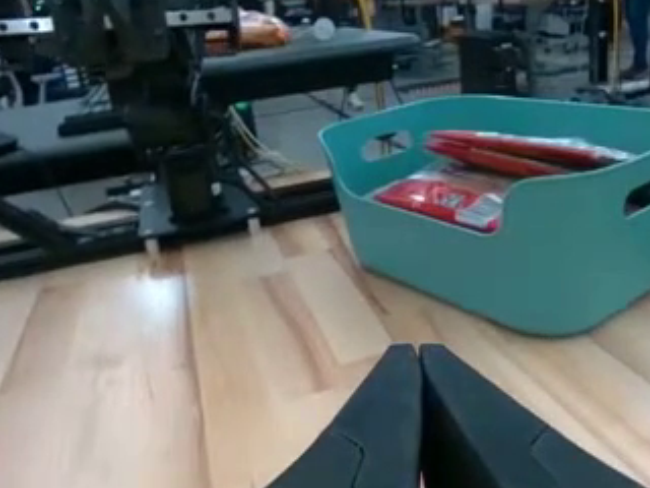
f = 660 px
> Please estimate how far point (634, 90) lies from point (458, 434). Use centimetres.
449 centimetres
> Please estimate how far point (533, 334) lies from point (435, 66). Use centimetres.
464 centimetres
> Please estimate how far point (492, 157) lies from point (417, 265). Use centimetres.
10 centimetres
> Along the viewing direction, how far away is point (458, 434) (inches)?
3 inches
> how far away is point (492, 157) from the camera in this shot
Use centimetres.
50 centimetres
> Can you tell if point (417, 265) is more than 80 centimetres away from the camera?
No
